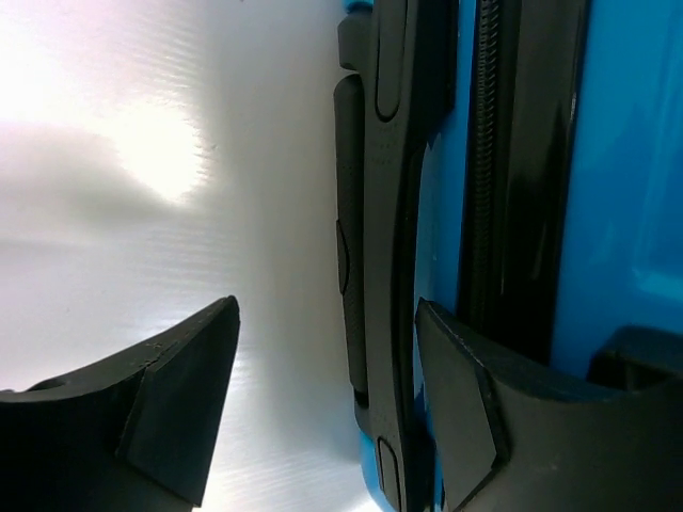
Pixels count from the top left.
Tell me if the spot at pixel (304, 59) is beyond 4 inches from the camera. (yes/no)
Answer:
yes
i need the depth for the spot at pixel (95, 34)
Answer:
5.8 inches
Need to know the nearer one: the spot at pixel (348, 256) or the spot at pixel (307, 250).
Answer:
the spot at pixel (348, 256)
What's the distance from my viewpoint to the spot at pixel (105, 430)?
Answer:
2.7 inches
Need depth of the spot at pixel (590, 203) from the camera.
Answer:
3.9 inches
Let me know the depth of the spot at pixel (47, 206).
Answer:
5.9 inches
